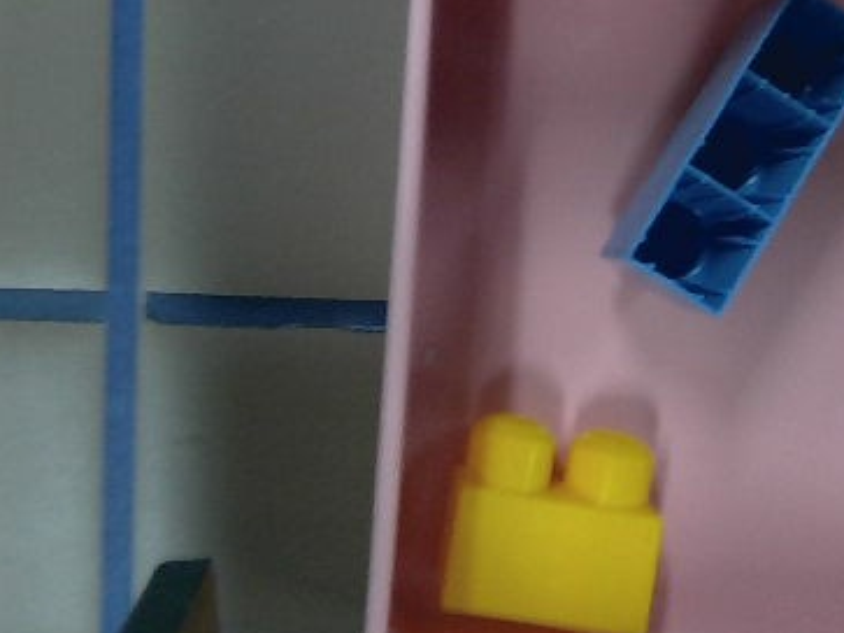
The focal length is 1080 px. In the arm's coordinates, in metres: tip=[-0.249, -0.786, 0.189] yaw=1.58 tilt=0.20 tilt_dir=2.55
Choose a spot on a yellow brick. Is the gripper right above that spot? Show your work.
Yellow brick: at (556, 531)
Going straight down, the gripper lands at: (445, 399)
Error right in the image ≈ 0.031 m
Error up in the image ≈ -0.036 m
Image right, in the arm's axes = (cos(yaw), sin(yaw)) = (cos(1.58), sin(1.58)) = (-0.009, 1.000)
Image up, in the arm's axes = (-sin(yaw), cos(yaw)) = (-1.000, -0.009)
Move = error right × image right + error up × image up = 0.031 × (-0.009, 1.000) + (-0.036) × (-1.000, -0.009) = (0.036, 0.031) m
New position = tip + move = (-0.249, -0.786) + (0.036, 0.031) = (-0.213, -0.755) m
Distance to move = √(0.036² + 0.031²) = 0.048 m
Lined up (within 0.02 m)? 0.048 ≥ 0.02, so no
